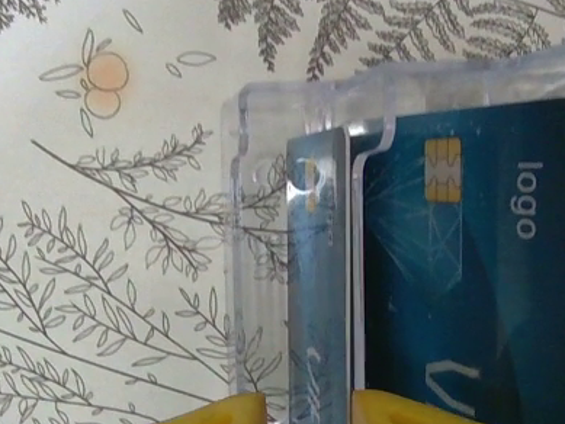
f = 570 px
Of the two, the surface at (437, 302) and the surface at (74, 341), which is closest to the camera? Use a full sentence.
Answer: From the camera's viewpoint, the closer of the surface at (437, 302) and the surface at (74, 341) is the surface at (437, 302).
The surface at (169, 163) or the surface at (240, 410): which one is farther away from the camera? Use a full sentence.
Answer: Of the surface at (169, 163) and the surface at (240, 410), the one farther from the camera is the surface at (169, 163).
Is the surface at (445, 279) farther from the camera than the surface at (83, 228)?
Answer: No
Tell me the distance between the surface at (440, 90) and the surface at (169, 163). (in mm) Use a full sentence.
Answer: Between the surface at (440, 90) and the surface at (169, 163), the distance is 72 millimeters.
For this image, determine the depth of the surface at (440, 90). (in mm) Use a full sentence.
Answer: The depth of the surface at (440, 90) is 144 millimeters.
